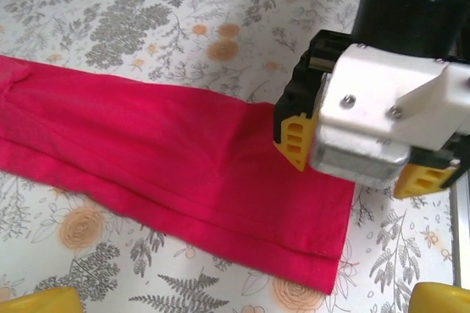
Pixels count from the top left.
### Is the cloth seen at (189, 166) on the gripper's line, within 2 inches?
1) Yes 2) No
2

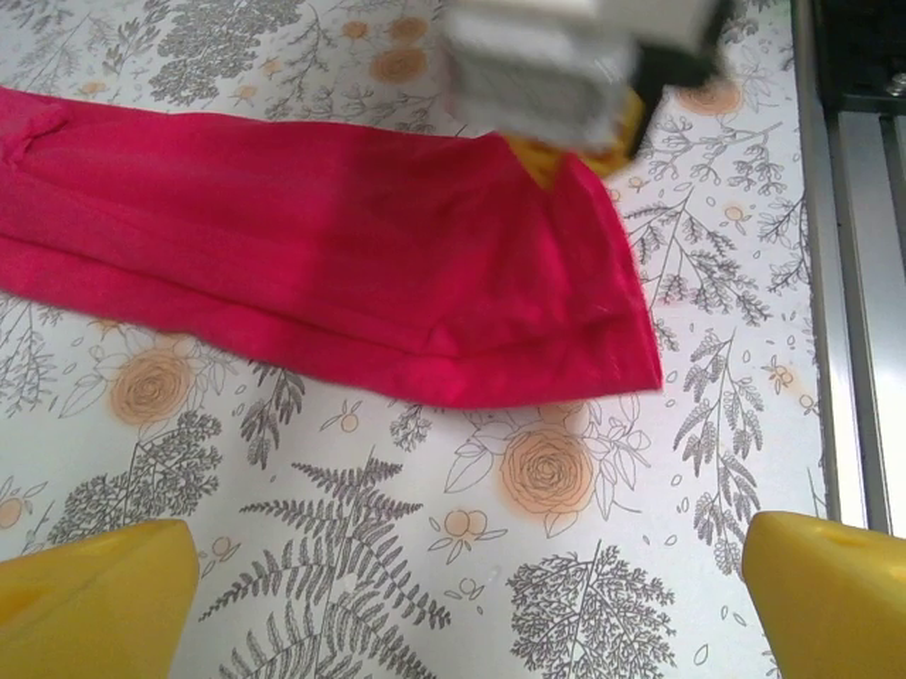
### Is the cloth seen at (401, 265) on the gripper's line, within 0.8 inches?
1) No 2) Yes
1

